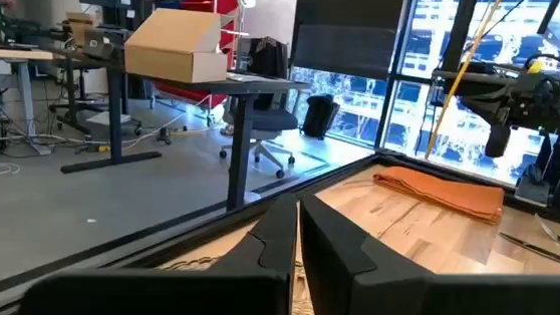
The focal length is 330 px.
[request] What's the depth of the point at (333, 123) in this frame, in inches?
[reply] 172.9 in.
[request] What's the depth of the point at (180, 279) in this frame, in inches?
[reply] 1.4 in.
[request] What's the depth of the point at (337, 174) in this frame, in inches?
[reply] 26.2 in.
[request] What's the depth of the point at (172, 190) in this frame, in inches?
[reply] 98.2 in.
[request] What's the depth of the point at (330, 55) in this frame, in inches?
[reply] 164.6 in.
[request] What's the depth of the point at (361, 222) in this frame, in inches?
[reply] 19.9 in.
